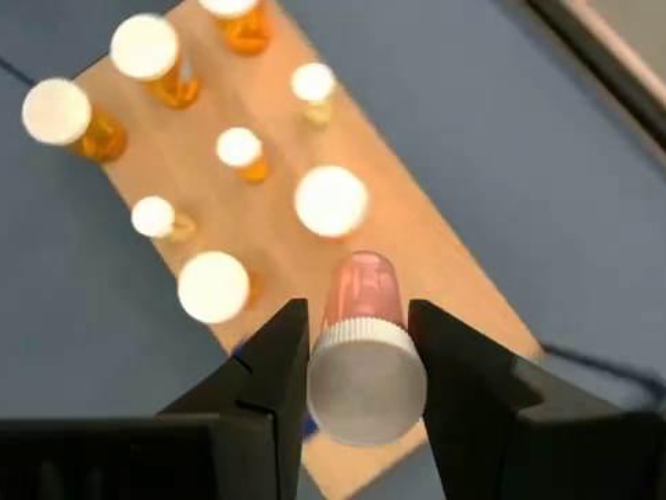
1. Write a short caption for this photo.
A gripper lifts a white-capped bottle over a board of similar bottles.
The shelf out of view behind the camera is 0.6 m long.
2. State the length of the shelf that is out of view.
0.6 m
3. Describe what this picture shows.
A black gripper holds a pink, translucent bottle with a ribbed white cap above a wooden board, where several white-capped orange and yellowish bottles stand on a grey surface.
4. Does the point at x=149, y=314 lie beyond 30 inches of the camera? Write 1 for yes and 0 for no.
0
